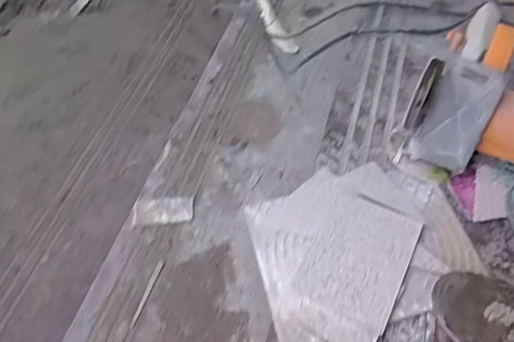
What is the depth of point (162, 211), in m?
0.871
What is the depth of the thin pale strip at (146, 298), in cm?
79.0
